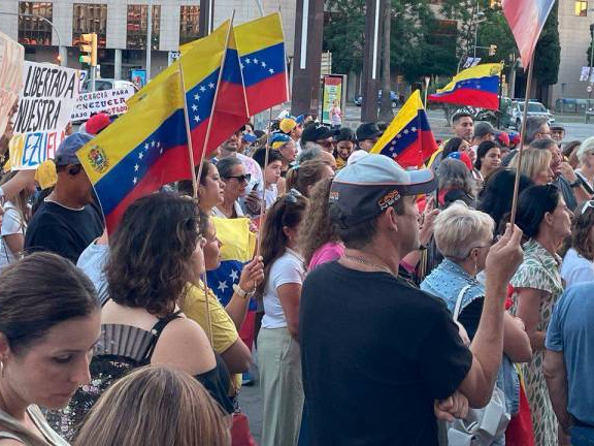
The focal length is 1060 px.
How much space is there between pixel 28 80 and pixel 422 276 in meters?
3.13

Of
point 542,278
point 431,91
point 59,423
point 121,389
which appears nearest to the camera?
point 121,389

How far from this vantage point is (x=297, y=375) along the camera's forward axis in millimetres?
5758

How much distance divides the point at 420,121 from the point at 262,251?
396 centimetres

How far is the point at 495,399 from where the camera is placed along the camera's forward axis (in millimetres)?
4077

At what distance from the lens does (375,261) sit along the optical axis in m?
3.58

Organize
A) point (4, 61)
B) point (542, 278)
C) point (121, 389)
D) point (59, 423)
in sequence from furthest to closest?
point (4, 61)
point (542, 278)
point (59, 423)
point (121, 389)

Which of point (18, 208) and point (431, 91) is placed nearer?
point (18, 208)

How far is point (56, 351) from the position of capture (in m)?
2.65

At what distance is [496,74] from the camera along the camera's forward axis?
13.1 meters

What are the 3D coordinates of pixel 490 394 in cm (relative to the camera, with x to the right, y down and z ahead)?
(64, 57, 350)

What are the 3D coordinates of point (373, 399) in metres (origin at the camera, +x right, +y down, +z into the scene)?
(0.25, 0.57, 3.43)

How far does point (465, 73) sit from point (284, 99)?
25.4 feet

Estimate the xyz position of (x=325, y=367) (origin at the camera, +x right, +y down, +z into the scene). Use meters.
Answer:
(0.10, 0.49, 3.61)

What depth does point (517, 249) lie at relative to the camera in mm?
3491

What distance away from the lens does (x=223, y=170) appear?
7763 mm

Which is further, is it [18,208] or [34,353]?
[18,208]

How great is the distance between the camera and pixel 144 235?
3.80 m

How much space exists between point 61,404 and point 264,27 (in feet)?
13.4

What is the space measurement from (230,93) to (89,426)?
3637 millimetres

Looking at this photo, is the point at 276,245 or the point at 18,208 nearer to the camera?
the point at 276,245

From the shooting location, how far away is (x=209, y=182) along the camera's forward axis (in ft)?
21.1

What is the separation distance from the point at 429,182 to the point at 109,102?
8.36 meters
